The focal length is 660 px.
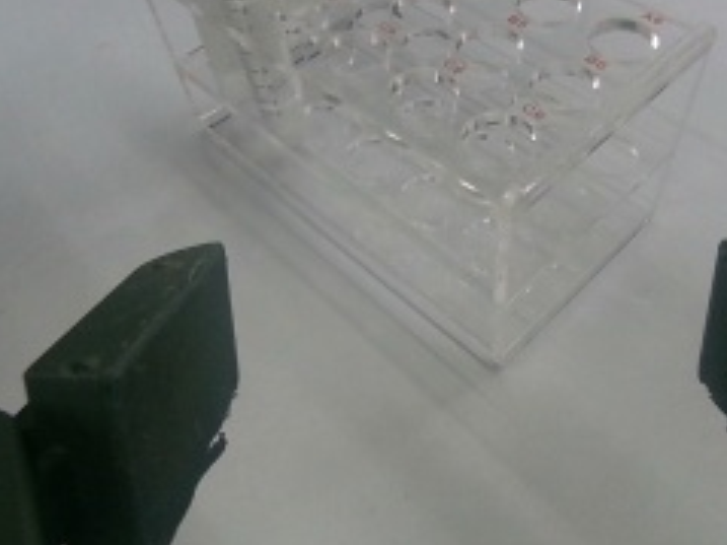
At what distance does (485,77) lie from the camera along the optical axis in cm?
16.1

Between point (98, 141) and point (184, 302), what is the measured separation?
0.681 ft

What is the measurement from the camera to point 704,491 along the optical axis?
6.44 inches

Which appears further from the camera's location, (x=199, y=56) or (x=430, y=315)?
(x=199, y=56)

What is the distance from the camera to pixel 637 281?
0.202 m

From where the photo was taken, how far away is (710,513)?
16.0cm

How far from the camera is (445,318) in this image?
0.667 ft

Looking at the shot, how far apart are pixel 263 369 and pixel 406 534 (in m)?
0.065

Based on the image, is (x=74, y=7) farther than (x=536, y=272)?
Yes

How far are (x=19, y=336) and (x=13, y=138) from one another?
0.097 metres

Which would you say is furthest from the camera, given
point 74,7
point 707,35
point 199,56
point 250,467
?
point 74,7

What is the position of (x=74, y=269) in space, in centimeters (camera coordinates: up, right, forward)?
(0.1, -9.7, 23.3)

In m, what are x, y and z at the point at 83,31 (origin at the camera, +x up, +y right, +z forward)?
(0.109, -0.126, 0.313)

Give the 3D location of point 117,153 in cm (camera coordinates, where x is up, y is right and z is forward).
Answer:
(4.5, -9.4, 26.4)

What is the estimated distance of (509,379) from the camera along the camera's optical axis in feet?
0.621

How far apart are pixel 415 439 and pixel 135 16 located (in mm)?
243

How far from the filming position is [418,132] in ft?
0.503

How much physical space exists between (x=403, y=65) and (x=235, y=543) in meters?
0.130

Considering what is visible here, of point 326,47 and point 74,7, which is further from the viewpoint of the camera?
point 74,7

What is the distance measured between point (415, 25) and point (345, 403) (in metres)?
0.106

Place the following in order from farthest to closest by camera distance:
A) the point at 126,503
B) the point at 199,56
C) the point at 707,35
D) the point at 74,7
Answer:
the point at 74,7 → the point at 199,56 → the point at 707,35 → the point at 126,503

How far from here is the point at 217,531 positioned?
175 mm

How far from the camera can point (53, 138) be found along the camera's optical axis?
0.273 meters
